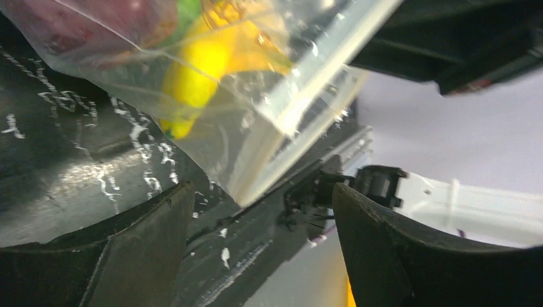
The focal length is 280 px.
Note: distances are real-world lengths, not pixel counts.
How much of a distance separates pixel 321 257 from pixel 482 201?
0.299 m

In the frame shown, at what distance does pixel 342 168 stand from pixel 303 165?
162 millimetres

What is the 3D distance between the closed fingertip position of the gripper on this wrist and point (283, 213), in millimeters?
294

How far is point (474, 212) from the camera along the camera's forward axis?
34.3 centimetres

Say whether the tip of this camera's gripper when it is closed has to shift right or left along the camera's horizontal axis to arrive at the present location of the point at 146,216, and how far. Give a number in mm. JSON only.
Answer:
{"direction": "left", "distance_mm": 40}

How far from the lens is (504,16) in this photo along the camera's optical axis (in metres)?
0.104

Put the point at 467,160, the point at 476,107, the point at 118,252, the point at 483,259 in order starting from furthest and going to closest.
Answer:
the point at 467,160 > the point at 476,107 > the point at 118,252 > the point at 483,259

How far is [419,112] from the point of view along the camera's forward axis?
0.629 meters

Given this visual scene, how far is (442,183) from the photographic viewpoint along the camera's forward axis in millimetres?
378

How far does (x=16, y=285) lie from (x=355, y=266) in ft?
0.356

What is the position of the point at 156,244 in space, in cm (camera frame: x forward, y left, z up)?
(10.4, 4.2, -3.3)

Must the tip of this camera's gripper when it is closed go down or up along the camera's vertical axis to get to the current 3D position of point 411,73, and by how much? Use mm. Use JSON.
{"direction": "up", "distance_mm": 60}

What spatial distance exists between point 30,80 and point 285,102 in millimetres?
184

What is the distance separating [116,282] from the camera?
77 millimetres

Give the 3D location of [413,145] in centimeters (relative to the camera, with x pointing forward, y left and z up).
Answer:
(66.2, -35.5, 2.6)

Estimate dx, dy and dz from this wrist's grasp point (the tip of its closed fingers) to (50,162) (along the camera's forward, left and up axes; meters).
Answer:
(0.044, 0.150, 0.013)

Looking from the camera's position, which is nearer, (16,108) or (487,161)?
(16,108)

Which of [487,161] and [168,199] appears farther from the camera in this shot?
[487,161]

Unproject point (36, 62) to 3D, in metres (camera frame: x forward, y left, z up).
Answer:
(0.183, 0.154, 0.063)

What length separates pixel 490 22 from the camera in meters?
0.109

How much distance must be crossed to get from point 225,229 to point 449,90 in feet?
0.903

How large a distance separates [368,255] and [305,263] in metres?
0.429

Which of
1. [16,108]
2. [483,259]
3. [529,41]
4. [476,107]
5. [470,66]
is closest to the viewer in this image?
[483,259]

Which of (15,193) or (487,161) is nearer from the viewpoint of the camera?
(15,193)

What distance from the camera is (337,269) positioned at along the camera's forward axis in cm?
62.2

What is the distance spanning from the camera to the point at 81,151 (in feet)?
0.682

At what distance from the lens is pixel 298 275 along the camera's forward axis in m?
0.482
